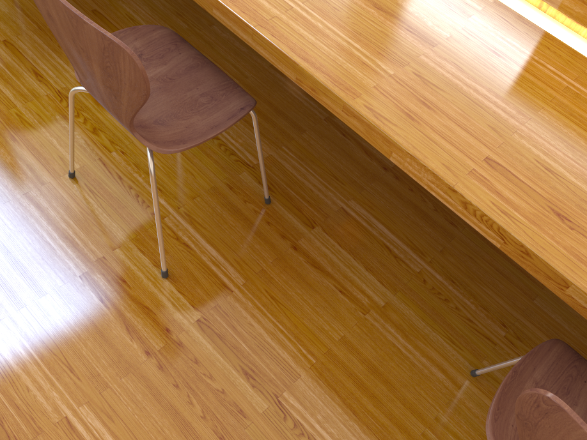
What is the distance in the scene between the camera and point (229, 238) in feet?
5.04

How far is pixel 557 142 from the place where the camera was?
3.39 ft

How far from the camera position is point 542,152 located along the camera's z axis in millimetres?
1015

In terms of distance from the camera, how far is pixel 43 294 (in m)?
1.38

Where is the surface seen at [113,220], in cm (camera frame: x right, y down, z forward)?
(-48, 0, 152)

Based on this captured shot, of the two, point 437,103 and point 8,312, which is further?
point 8,312

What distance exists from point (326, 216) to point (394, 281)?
0.88ft

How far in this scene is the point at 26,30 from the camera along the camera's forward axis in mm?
1877

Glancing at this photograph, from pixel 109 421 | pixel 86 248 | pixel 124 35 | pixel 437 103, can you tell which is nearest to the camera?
pixel 437 103

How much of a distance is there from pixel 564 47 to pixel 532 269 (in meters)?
0.56

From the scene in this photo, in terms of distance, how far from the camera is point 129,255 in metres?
1.47

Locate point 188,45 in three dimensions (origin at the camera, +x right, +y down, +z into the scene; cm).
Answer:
(-26, -43, 140)

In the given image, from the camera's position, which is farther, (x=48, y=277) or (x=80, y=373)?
(x=48, y=277)

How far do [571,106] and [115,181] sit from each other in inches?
45.5

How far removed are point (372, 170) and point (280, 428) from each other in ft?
2.69

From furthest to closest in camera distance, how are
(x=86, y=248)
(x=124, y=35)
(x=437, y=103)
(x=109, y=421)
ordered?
1. (x=86, y=248)
2. (x=124, y=35)
3. (x=109, y=421)
4. (x=437, y=103)

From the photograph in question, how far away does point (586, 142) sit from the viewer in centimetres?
104

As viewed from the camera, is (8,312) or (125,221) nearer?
(8,312)

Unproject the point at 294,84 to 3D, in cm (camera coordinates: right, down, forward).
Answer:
(0, -45, 190)

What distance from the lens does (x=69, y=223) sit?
1.50 metres

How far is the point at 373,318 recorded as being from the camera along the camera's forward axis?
4.79 feet

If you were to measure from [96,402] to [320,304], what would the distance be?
58 cm

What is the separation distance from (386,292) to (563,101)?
65 cm
